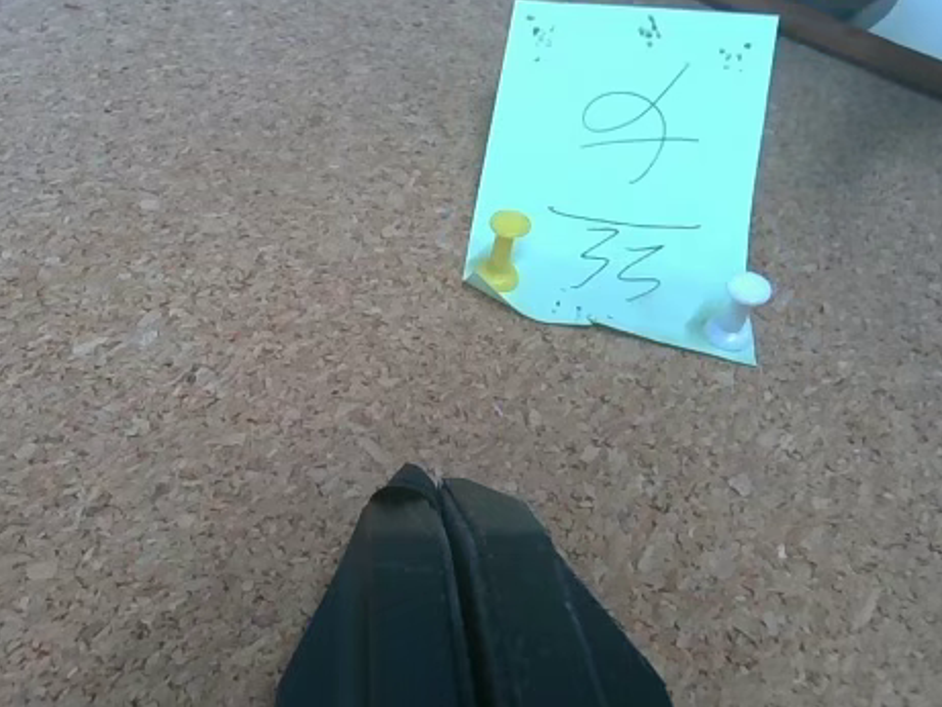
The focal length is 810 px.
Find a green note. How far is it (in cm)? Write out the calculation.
Location: (628, 107)
Edge pixels: (483, 171), (752, 188)
Size in the image = √((752 - 483)² + (188 - 171)²) = 270 px
True size ≈ 5.0 cm
Distance from the camera = focal length × true size / size in the image = 810 × 5.0 / 270 = 15.0 cm
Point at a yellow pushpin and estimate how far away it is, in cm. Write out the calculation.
Location: (509, 225)
Edge pixels: (495, 291), (513, 211)
Size in the image = √((513 - 495)² + (291 - 211)²) = 82 px
True size ≈ 1.3 cm
Distance from the camera = focal length × true size / size in the image = 810 × 1.3 / 82 = 12.8 cm
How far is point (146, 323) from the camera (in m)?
0.124
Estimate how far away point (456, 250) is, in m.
0.143
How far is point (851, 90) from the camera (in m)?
0.200
